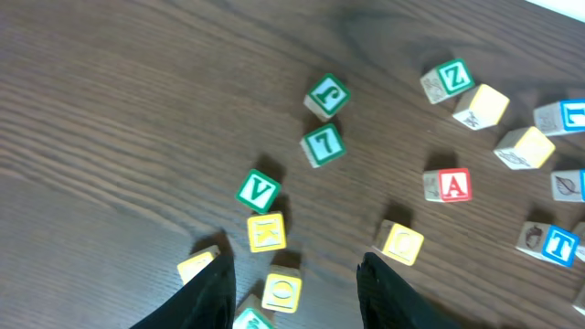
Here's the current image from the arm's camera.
**Question:** Give me the depth of the surface at 52,242. Answer in centimetres.
**Answer:** 27.3 cm

**Question:** what depth is the surface at 146,137 at
Answer in centimetres.
**Answer:** 28.6 cm

**Question:** depth from camera for the surface at 248,15
Answer in centimetres.
**Answer:** 30.2 cm

